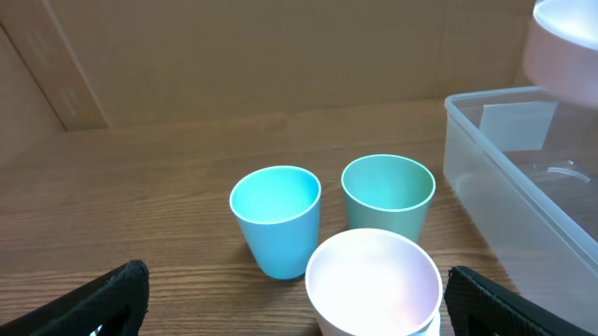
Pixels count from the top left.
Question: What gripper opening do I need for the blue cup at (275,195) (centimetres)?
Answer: 6.5 cm

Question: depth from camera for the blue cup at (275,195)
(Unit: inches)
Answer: 11.4 in

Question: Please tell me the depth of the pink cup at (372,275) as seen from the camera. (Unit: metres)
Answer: 0.219 m

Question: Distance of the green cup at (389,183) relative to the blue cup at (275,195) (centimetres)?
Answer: 11.0 cm

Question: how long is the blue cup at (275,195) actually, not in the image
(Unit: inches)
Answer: 3.9 in

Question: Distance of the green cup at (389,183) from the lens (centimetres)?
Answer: 29.3 cm

